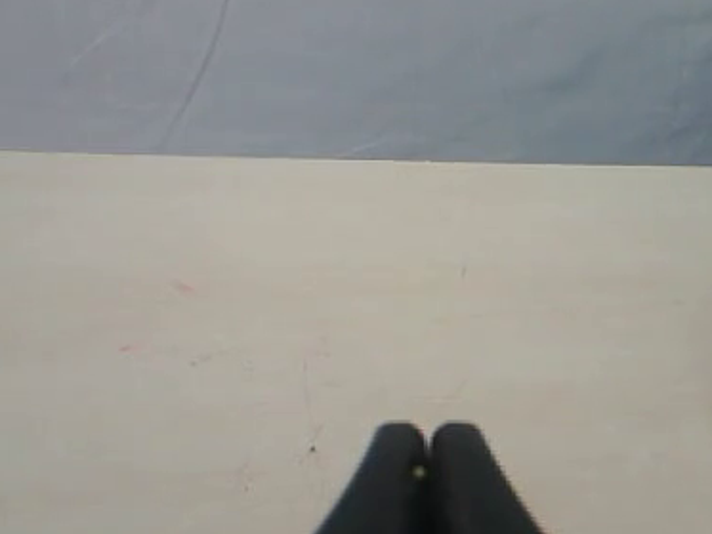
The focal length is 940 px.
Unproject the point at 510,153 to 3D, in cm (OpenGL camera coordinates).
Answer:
(13.2, 9.7, -79.4)

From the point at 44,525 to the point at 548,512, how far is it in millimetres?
200

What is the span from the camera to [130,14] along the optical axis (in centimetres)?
69.8

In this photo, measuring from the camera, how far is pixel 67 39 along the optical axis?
2.294 ft

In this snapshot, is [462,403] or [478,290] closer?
[462,403]

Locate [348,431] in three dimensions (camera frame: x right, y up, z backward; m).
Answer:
(-0.003, -0.075, -0.431)

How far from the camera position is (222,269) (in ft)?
1.814

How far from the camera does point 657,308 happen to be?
0.543 meters

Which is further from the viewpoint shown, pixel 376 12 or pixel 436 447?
pixel 376 12

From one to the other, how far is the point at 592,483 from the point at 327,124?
1.399 feet

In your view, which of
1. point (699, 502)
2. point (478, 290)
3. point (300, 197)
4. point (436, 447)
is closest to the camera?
point (436, 447)

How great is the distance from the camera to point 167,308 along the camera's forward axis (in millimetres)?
513

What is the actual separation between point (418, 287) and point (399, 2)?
27.7cm

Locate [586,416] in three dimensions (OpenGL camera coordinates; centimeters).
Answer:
(11.2, -7.2, -45.0)

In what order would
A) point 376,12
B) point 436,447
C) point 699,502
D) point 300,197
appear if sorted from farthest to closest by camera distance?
point 376,12
point 300,197
point 699,502
point 436,447

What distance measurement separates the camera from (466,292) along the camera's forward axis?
54.5 centimetres

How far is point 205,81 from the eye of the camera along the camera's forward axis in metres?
0.728

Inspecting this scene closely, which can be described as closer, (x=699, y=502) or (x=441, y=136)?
(x=699, y=502)

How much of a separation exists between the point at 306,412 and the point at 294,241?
169 millimetres

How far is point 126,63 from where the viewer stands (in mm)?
714

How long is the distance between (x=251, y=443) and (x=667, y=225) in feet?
1.177

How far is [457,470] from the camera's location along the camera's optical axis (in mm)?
101

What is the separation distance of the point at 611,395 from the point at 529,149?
0.370 meters
